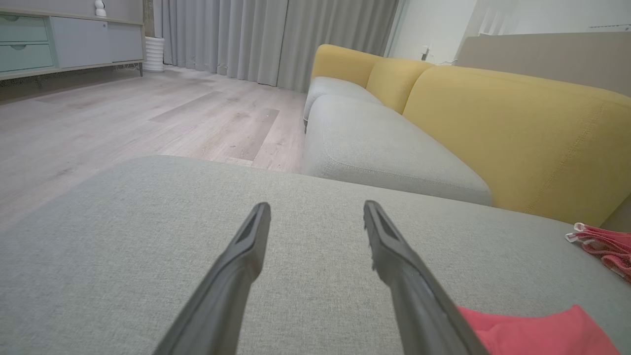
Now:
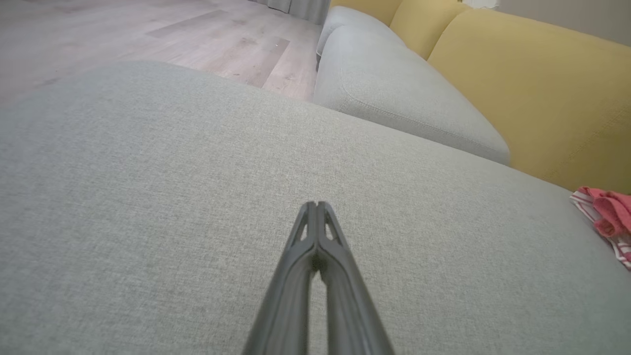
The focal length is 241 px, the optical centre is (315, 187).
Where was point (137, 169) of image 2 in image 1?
[147, 261]
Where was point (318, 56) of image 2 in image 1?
[305, 121]
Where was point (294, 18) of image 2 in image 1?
[281, 90]
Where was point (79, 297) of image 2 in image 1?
out of view
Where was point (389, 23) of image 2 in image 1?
[365, 86]
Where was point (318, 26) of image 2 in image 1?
[304, 95]
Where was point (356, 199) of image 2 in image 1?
[335, 263]
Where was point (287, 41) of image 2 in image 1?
[276, 111]
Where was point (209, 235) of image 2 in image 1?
hidden
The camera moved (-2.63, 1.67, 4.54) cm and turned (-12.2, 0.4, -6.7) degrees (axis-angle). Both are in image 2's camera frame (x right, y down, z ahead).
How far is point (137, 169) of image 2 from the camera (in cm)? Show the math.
In image 1: (147, 261)
Lens distortion: small
Corrected for the turn = (147, 261) rotated by (12.2, -0.4, 6.7) degrees = (146, 189)
Shift in y = 189 - 169 = 20 px
Pixels from centre = 189 - 187 = 2 px
Depth = (focal length * move down - pixels from centre * move ahead) / shift = (241 * 1.67 - 2 * 4.54) / 20 = (402.47 - 9.08) / 20 = 393.39 / 20 = 19.7 cm
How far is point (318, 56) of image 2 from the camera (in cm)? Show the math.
In image 1: (305, 121)
Lens distortion: small
Corrected for the turn = (305, 121) rotated by (12.2, -0.4, 6.7) degrees = (314, 61)
Shift in y = 61 - 56 = 5 px, too small to triangulate
Depth ~ 164.2 cm
